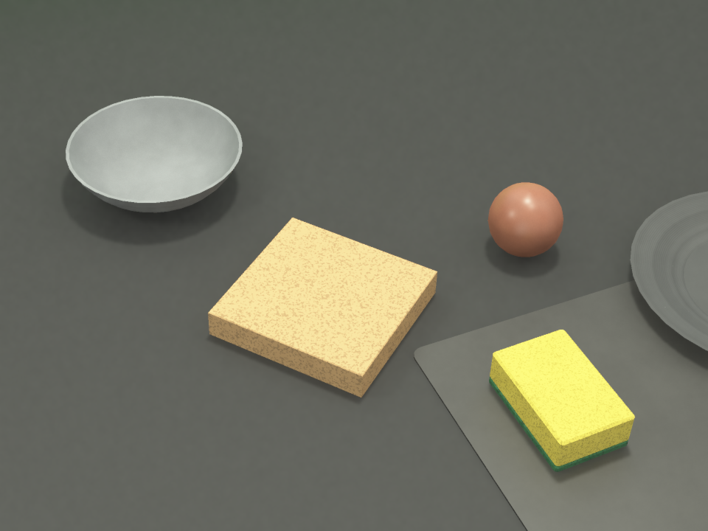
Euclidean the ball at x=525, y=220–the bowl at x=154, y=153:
0.375 meters
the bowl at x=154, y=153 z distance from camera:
1.239 meters
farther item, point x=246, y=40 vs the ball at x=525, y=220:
point x=246, y=40
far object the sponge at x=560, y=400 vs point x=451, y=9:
point x=451, y=9
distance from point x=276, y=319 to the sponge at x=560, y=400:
0.241 meters
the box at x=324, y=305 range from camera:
1.059 meters
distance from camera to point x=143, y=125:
1.243 meters
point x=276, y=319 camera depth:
1.046 meters
